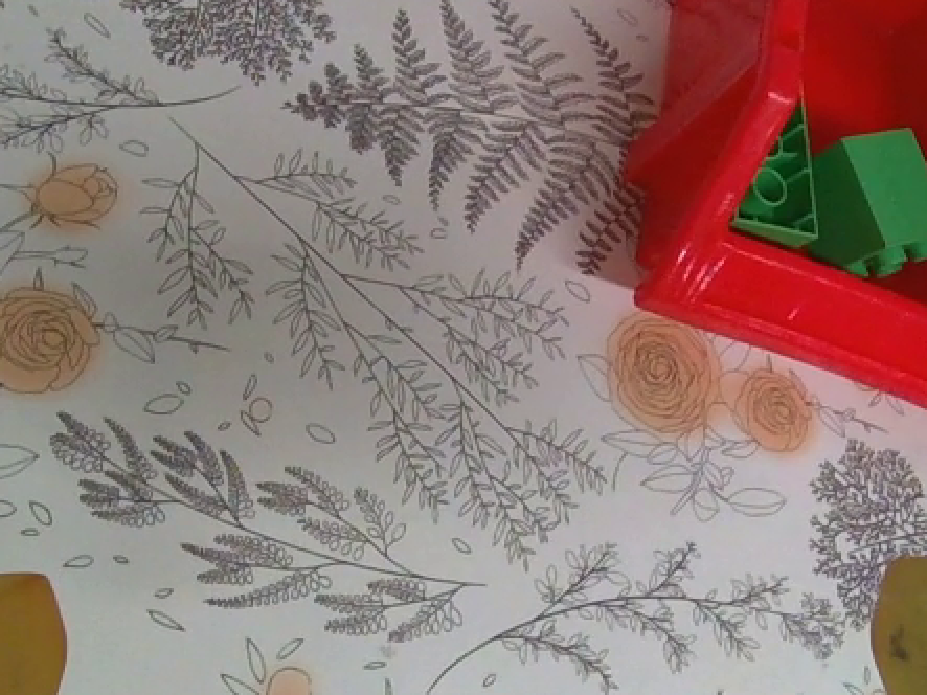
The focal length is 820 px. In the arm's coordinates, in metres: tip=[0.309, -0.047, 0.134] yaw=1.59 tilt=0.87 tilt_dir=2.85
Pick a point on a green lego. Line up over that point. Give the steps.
Green lego: pixel (877, 197)
Where the gripper would land: (300, 615)
Gap right in the picture ≈ 0.169 m
Gap up in the picture ≈ 0.122 m
Picture right, in the arm's axes = (cos(yaw), sin(yaw)) = (cos(1.59), sin(1.59)) = (-0.019, 1.000)
Picture up, in the arm's axes = (-sin(yaw), cos(yaw)) = (-1.000, -0.019)
Move = gap right × picture right + gap up × picture up = 0.169 × (-0.019, 1.000) + 0.122 × (-1.000, -0.019) = (-0.125, 0.167) m
New position = tip + move = (0.309, -0.047) + (-0.125, 0.167) = (0.184, 0.120) m
Length of the move = √((-0.125)² + 0.167²) = 0.209 m
Lined up before the move (within 0.02 m)? 0.209 ≥ 0.02, so no
